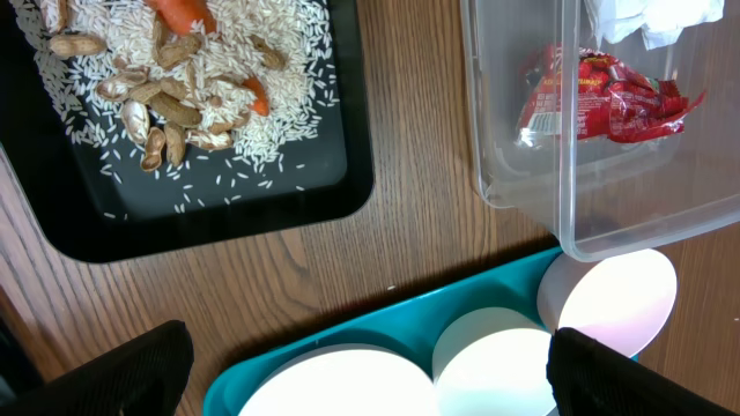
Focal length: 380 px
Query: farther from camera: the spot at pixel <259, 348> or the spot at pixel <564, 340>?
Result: spot at pixel <259, 348>
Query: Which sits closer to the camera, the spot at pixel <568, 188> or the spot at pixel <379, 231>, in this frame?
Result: spot at pixel <568, 188>
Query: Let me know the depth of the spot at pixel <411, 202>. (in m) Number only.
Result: 0.294
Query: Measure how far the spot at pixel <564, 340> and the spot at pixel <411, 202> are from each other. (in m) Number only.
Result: 0.209
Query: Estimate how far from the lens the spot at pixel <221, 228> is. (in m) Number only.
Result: 0.238
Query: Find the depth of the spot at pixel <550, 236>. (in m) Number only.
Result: 0.338
